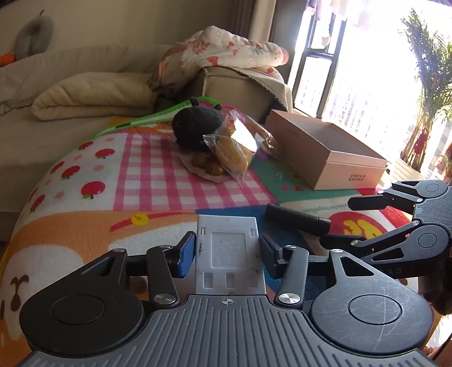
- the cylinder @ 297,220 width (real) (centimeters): 2.0
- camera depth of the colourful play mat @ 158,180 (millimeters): 248
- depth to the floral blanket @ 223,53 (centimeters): 50.8
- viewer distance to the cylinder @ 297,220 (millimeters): 216
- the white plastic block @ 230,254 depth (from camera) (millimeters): 132
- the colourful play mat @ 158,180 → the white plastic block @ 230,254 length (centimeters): 15.3
